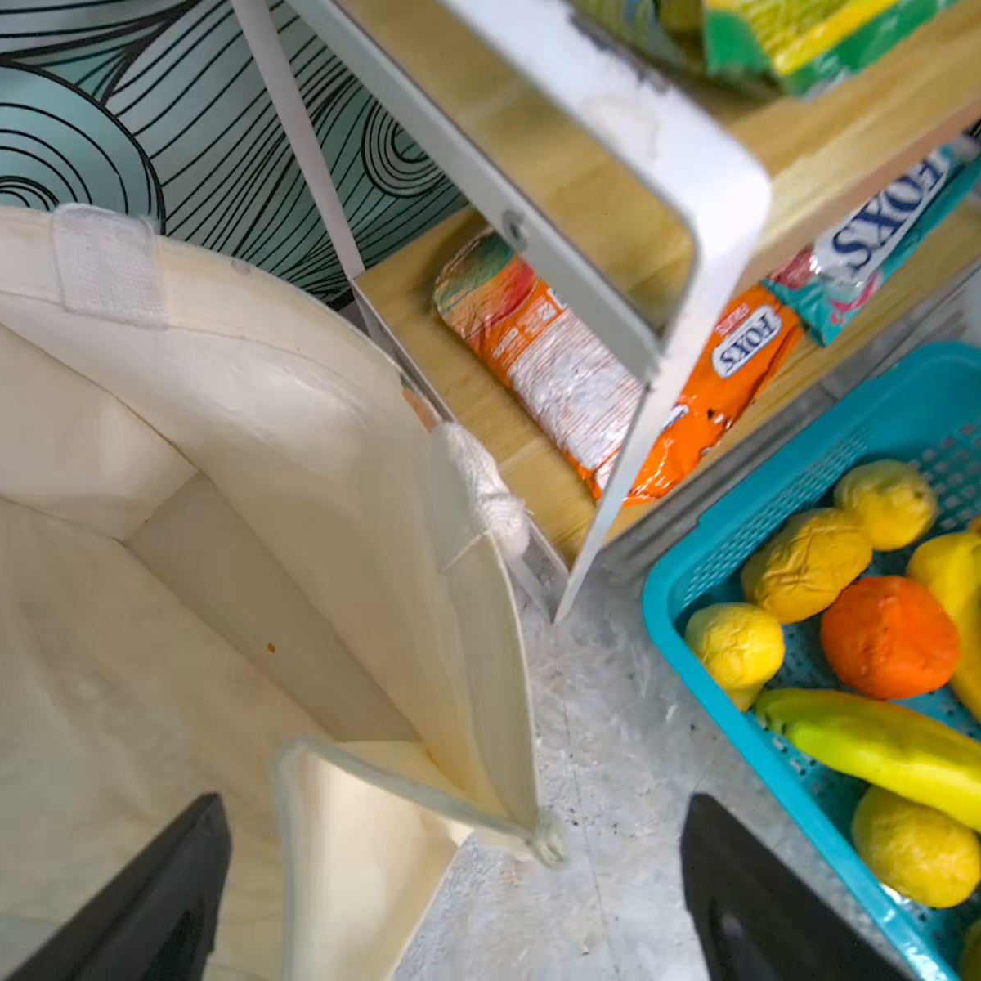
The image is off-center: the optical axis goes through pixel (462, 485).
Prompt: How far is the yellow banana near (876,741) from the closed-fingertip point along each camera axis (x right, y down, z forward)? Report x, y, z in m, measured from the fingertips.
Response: (0.221, 0.066, 0.191)

